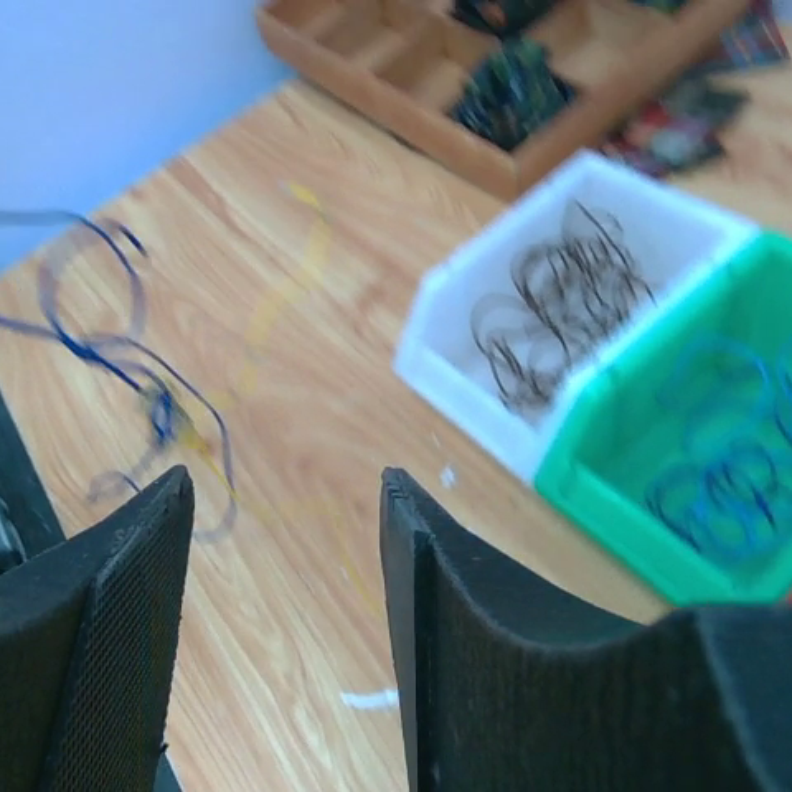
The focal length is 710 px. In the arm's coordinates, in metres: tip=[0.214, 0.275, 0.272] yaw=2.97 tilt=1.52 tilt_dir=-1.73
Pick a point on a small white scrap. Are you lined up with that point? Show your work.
Small white scrap: at (378, 697)
Spot straight below the gripper: (448, 741)
Error right in the image: about -0.035 m
Error up in the image: about 0.023 m
Image right, in the arm's axes = (cos(yaw), sin(yaw)) = (cos(2.97), sin(2.97)) = (-0.985, 0.171)
Image up, in the arm's axes = (-sin(yaw), cos(yaw)) = (-0.171, -0.985)
Move = error right * image right + error up * image up = -0.035 * (-0.985, 0.171) + 0.023 * (-0.171, -0.985) = (0.031, -0.029) m
Goal = tip + move = (0.214, 0.275) + (0.031, -0.029) = (0.245, 0.246) m
Length of the move = sqrt(0.031^2 + (-0.029)^2) = 0.042 m
Lined up (within 0.02 m)? 0.042 >= 0.02, so no
